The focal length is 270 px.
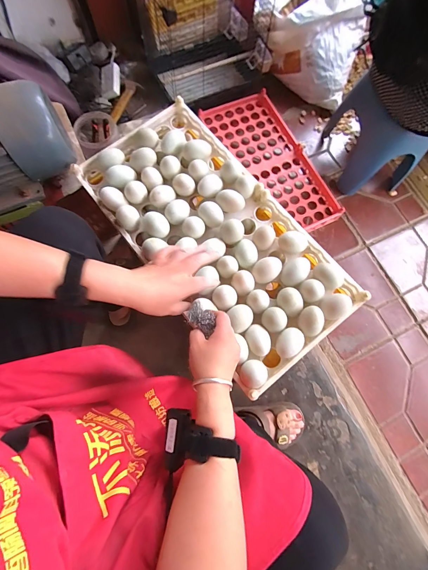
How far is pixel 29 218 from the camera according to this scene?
42.5cm

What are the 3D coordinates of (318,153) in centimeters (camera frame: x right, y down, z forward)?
(42.8, -53.7, 112.1)

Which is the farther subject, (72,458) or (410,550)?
(410,550)

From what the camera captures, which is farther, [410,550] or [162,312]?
[410,550]

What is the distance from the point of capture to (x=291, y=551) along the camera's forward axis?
356mm

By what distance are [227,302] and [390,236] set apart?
852 mm

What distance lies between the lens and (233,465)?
1.034 ft

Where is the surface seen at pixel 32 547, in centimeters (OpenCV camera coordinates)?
(-13.4, 19.5, 20.3)

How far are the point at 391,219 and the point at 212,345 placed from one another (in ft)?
3.326

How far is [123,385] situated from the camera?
18.21 inches

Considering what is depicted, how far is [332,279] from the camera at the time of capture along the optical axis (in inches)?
20.37

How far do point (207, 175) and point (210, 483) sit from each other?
520 mm

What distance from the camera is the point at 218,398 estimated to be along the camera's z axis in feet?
1.126

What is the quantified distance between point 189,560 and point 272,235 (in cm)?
47.2

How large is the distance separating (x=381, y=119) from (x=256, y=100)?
1.608ft

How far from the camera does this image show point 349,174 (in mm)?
1037

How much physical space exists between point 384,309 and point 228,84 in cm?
99.7

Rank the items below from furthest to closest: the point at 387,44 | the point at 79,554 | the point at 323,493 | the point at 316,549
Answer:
the point at 387,44 > the point at 323,493 > the point at 316,549 > the point at 79,554

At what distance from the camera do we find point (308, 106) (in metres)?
1.162

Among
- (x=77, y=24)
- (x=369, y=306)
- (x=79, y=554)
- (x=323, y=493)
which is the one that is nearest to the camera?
(x=79, y=554)

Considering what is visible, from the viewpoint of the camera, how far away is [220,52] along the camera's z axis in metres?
1.091

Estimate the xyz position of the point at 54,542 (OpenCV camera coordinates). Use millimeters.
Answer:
(-128, 207, 219)

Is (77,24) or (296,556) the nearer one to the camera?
(296,556)
